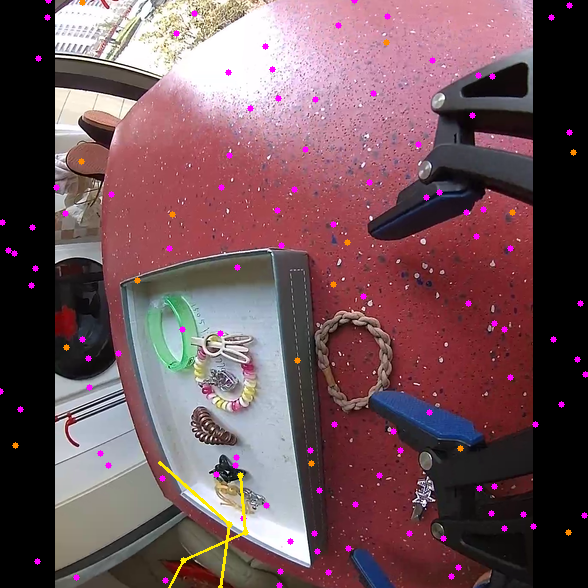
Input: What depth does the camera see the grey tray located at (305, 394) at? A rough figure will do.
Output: 15 centimetres
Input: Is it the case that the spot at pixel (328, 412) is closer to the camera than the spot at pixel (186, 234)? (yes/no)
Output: yes
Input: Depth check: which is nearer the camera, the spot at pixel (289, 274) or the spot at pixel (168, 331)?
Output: the spot at pixel (289, 274)
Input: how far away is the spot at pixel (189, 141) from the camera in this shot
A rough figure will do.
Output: 21 centimetres
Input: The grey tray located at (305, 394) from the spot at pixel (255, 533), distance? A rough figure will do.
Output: 22 centimetres
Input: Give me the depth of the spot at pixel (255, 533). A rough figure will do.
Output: 20 centimetres
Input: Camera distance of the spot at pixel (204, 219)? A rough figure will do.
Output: 21 centimetres
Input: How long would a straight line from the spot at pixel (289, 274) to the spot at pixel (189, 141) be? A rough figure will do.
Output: 19 centimetres
